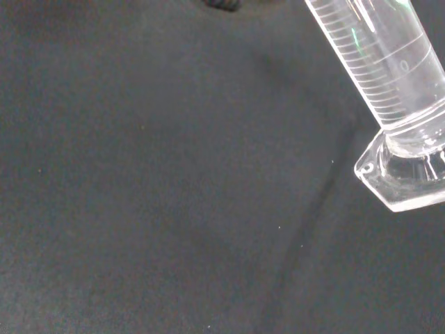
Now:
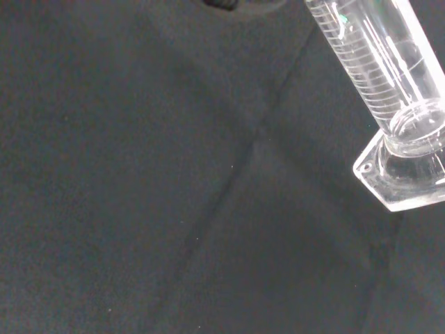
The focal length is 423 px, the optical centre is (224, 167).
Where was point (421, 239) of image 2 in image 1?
out of view
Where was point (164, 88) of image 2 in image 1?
[239, 86]
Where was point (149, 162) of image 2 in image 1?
[233, 164]
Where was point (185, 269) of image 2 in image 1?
[291, 281]
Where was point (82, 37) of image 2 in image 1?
[150, 50]
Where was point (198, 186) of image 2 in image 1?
[293, 186]
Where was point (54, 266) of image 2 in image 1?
[145, 276]
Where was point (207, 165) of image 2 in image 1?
[301, 163]
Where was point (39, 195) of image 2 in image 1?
[124, 204]
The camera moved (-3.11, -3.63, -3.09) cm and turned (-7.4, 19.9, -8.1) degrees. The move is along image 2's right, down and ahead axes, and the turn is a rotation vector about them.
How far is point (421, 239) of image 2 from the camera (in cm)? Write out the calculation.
Match in image 1: out of view, so can't triangulate
Depth by eye ≈ 49.3 cm
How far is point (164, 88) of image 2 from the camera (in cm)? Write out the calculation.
Match in image 1: (239, 86)
Lens distortion: small
Without the rotation = (239, 86) rotated by (7.4, -19.9, 8.1) degrees = (103, 14)
Parallax in y = 14 - 88 = -74 px
Pixels from centre = 14 - 167 = -153 px
Depth = (focal length × move down - pixels from centre × move ahead) / parallax = (423 × (-3.63) - (-153) × (-3.09)) / (-74) = (-1535.49 - 472.77) / (-74) = -2008.26 / (-74) = 27.1 cm
